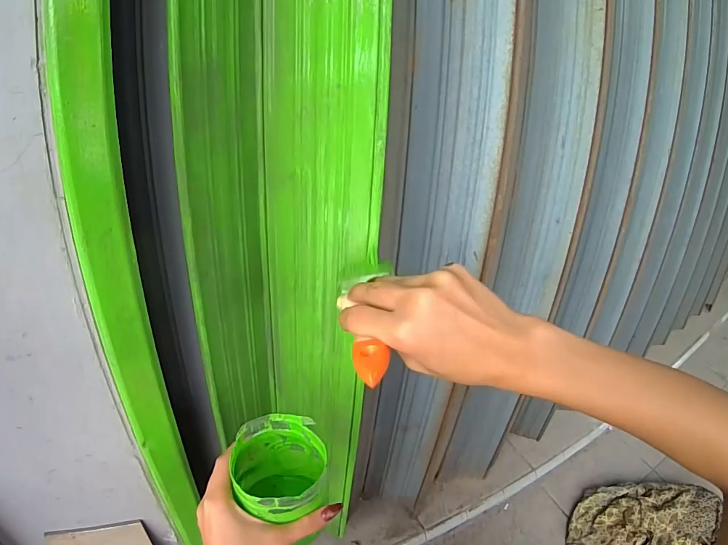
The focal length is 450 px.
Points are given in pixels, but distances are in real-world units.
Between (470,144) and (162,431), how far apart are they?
0.41 metres

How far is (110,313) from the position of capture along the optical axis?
27.4cm

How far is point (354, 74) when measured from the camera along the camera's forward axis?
1.116ft

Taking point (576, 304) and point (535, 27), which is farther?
point (576, 304)

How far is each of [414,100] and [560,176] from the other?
23.1cm

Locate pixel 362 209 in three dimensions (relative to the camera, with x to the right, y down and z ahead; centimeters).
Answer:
(-0.1, -5.6, 39.6)

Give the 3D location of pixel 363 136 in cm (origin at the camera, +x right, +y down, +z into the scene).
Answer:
(0.1, -11.4, 36.4)

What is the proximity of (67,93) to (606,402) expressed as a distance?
0.37 metres

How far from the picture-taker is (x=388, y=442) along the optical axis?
68.4cm

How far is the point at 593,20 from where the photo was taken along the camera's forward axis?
43.2 cm

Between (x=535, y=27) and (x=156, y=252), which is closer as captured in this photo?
(x=156, y=252)

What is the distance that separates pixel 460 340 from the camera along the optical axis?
0.26 metres

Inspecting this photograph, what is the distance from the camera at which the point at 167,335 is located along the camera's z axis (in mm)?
388

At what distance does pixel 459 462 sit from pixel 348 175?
0.66 meters

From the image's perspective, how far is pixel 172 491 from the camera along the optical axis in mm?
383

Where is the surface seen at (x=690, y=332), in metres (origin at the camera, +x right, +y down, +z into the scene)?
(1.123, 0.216, 1.222)

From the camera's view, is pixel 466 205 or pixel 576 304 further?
pixel 576 304

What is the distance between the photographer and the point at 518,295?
0.62 meters

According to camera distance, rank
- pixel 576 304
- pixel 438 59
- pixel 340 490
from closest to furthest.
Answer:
pixel 438 59
pixel 340 490
pixel 576 304

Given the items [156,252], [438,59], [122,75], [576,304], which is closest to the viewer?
[122,75]

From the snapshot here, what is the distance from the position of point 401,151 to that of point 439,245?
0.388ft

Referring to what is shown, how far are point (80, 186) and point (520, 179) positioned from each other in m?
0.49

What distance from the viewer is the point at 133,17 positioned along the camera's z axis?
0.25 metres
